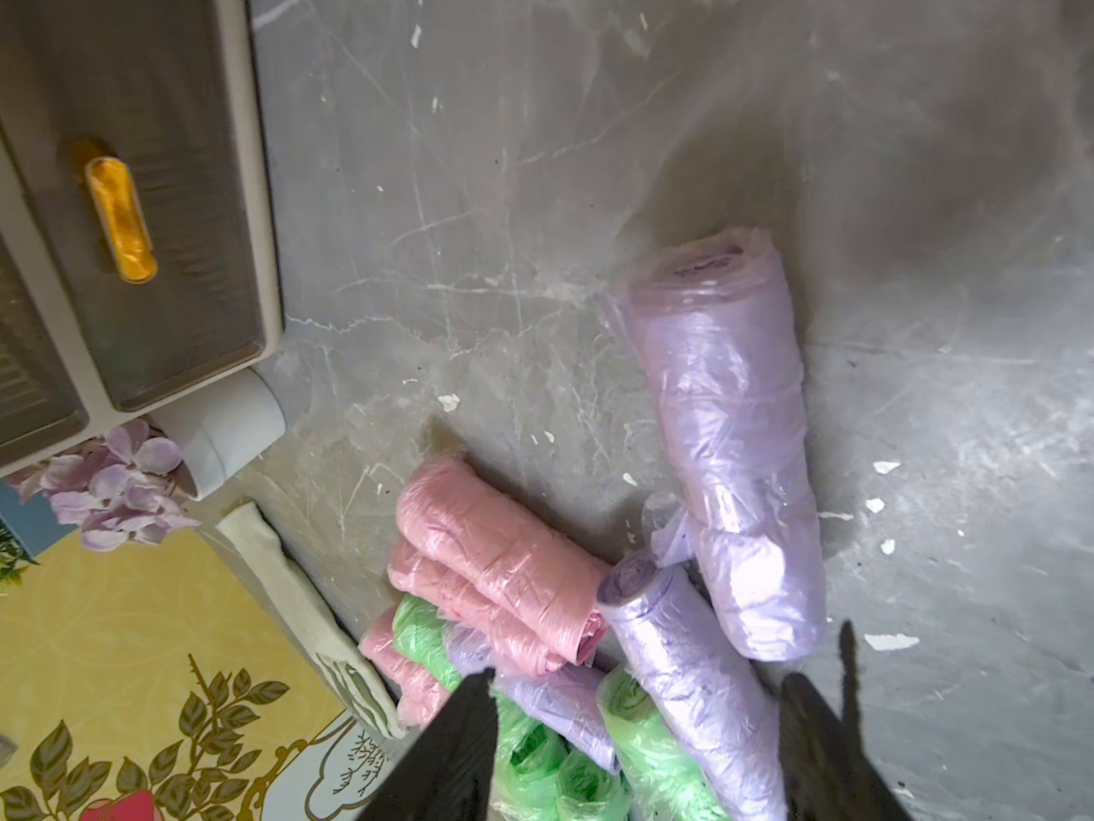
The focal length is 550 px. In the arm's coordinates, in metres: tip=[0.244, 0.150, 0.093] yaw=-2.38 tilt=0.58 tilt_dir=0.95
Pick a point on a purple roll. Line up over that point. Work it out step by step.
Purple roll: at (706, 691)
Where the gripper would land: (753, 499)
Offset right in the picture ~ -0.006 m
Offset up in the picture ~ -0.089 m
Picture right, in the arm's axes = (cos(yaw), sin(yaw)) = (cos(-2.38), sin(-2.38)) = (-0.724, -0.690)
Picture up, in the arm's axes = (-sin(yaw), cos(yaw)) = (0.690, -0.724)
Move = offset right * picture right + offset up * picture up = -0.006 * (-0.724, -0.690) + (-0.089) * (0.690, -0.724) = (-0.057, 0.069) m
Target = tip + move = (0.244, 0.150) + (-0.057, 0.069) = (0.187, 0.219) m
Length of the move = sqrt((-0.057)**2 + 0.069**2) = 0.089 m
Lined up to begin with (within 0.02 m)? 0.089 >= 0.02, so no
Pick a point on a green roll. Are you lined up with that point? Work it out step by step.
Green roll: at (592, 792)
Where the gripper would land: (753, 499)
Offset right in the picture ~ -0.067 m
Offset up in the picture ~ -0.250 m
Picture right, in the arm's axes = (cos(yaw), sin(yaw)) = (cos(-2.38), sin(-2.38)) = (-0.724, -0.690)
Picture up, in the arm's axes = (-sin(yaw), cos(yaw)) = (0.690, -0.724)
Move = offset right * picture right + offset up * picture up = -0.067 * (-0.724, -0.690) + (-0.250) * (0.690, -0.724) = (-0.124, 0.227) m
Target = tip + move = (0.244, 0.150) + (-0.124, 0.227) = (0.120, 0.377) m
Length of the move = sqrt((-0.124)**2 + 0.227**2) = 0.259 m
Lined up (within 0.02 m)? 0.259 >= 0.02, so no
